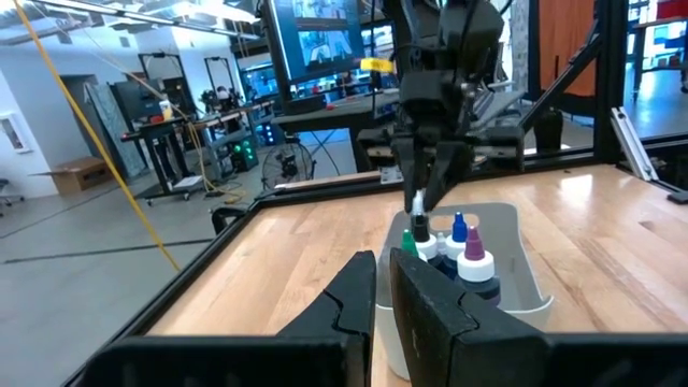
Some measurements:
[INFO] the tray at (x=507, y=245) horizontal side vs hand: right
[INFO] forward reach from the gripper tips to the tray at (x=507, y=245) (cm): 26.2
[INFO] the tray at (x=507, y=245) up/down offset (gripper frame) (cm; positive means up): -13.4
